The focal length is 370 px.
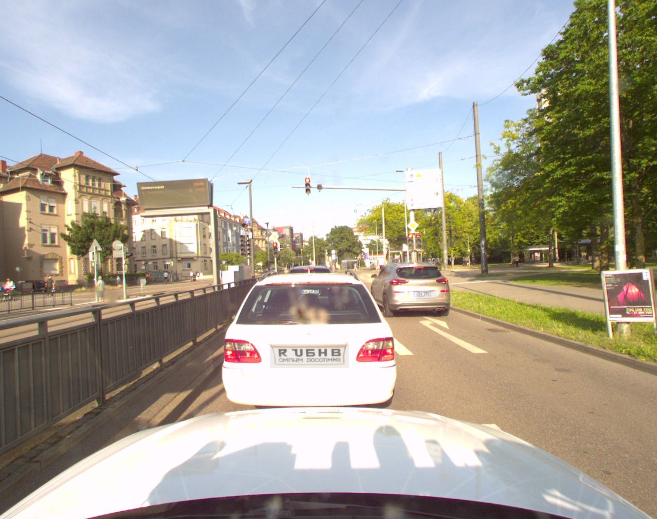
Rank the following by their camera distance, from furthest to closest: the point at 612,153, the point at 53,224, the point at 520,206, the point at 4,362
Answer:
1. the point at 53,224
2. the point at 520,206
3. the point at 612,153
4. the point at 4,362

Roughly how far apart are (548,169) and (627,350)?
35.1 ft

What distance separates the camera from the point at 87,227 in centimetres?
3932

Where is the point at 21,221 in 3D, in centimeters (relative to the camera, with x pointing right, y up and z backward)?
(-3656, 444, -4225)

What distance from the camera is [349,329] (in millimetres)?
3399

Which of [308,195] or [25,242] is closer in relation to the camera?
[308,195]

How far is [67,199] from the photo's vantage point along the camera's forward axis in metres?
46.0

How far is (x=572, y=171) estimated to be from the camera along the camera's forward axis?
14.8 m

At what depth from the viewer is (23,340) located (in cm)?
259

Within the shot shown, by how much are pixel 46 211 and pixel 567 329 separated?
54.5m

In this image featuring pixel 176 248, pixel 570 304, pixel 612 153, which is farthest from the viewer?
pixel 176 248

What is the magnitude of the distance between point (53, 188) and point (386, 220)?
166ft

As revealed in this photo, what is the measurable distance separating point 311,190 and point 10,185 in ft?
147

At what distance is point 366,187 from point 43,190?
4422 cm

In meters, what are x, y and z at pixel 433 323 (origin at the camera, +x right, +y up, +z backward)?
(2.76, -1.70, -10.10)

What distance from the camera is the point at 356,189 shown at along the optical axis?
1947cm

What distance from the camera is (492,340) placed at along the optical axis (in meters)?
7.56

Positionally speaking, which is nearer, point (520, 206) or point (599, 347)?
point (599, 347)

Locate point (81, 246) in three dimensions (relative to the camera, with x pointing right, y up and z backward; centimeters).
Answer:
(-2707, 141, -3913)

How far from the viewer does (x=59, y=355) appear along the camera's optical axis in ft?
9.84

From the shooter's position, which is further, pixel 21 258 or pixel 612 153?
pixel 21 258

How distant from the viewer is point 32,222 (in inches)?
1682

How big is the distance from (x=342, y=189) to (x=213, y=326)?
43.2 ft
